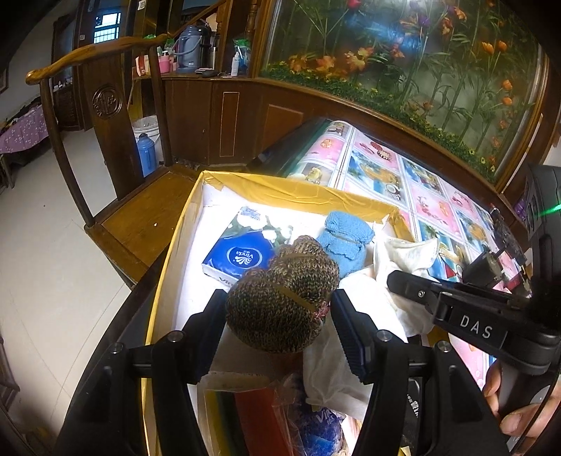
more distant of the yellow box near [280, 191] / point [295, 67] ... point [295, 67]
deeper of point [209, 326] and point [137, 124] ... point [137, 124]
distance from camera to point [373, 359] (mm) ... 64
